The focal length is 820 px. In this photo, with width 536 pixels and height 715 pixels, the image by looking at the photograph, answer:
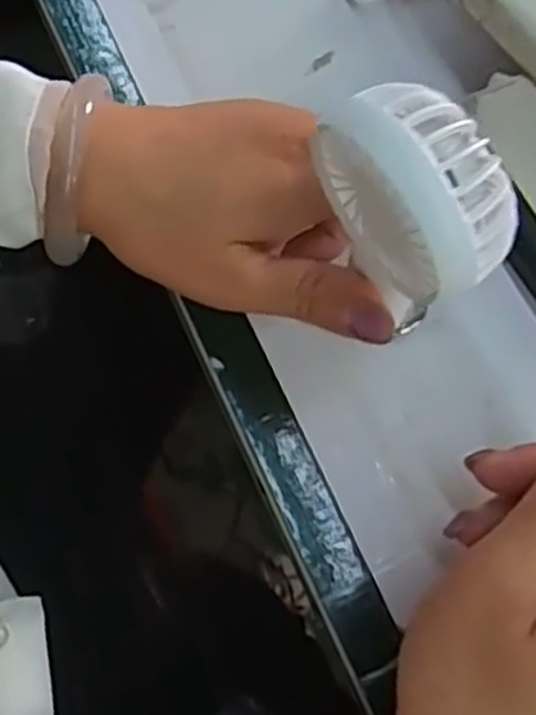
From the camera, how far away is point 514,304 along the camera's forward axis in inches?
13.54

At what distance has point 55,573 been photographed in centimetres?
52.4

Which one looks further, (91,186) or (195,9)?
(195,9)

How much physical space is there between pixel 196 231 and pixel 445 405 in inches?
5.21

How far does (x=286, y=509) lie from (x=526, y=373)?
0.108 meters

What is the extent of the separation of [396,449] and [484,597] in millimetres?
83

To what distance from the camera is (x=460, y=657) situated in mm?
257

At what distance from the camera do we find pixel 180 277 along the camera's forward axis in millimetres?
271

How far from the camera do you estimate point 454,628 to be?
0.849 ft

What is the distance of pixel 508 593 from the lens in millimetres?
255

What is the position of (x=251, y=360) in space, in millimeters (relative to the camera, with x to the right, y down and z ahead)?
(-8, 0, 382)

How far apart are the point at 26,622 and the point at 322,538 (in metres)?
0.111

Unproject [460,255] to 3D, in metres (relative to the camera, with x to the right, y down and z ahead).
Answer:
(0.047, -0.026, 0.205)

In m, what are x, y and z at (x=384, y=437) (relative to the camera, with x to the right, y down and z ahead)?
(0.044, 0.029, 0.333)

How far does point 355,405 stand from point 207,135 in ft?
0.413

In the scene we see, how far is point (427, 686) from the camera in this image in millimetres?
260

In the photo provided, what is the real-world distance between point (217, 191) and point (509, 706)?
169 millimetres

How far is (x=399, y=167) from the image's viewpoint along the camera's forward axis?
0.194 m

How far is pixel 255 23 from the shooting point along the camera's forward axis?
369 millimetres
